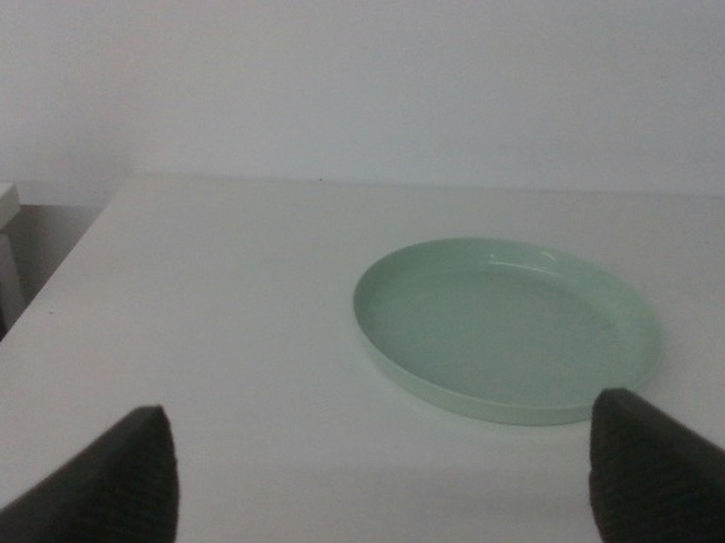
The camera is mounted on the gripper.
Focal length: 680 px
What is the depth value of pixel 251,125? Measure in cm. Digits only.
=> 60.1
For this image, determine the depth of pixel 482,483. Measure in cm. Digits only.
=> 31.8
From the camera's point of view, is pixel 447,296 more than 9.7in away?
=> yes
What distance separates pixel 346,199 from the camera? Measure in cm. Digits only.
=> 60.4
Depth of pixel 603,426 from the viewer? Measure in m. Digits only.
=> 0.112
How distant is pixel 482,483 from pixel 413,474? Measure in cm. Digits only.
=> 3.2
